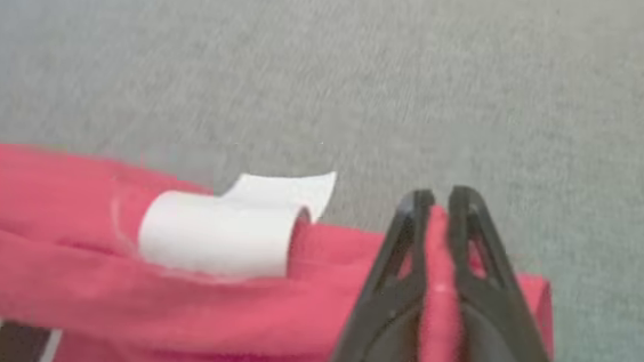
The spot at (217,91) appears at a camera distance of 9.0 in.
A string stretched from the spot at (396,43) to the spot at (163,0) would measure 4.2 in.
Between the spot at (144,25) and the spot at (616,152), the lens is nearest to the spot at (616,152).
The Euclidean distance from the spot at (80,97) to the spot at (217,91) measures 2.0 in.
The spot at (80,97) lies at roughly 9.2 in from the camera.
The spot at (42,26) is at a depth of 10.3 in.
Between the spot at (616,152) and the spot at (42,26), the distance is 9.6 in.
